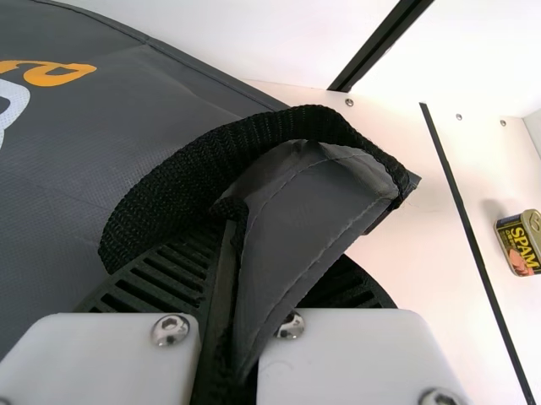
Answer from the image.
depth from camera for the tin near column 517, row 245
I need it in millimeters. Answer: About 492 millimeters.
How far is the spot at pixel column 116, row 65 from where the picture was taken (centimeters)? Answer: About 33.0 centimeters.
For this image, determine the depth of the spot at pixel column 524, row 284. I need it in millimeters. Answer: About 499 millimeters.
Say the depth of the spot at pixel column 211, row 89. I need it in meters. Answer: About 0.387 meters.
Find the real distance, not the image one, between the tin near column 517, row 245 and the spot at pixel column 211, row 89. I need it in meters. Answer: About 0.496 meters.
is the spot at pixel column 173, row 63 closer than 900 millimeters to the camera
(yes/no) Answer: Yes.
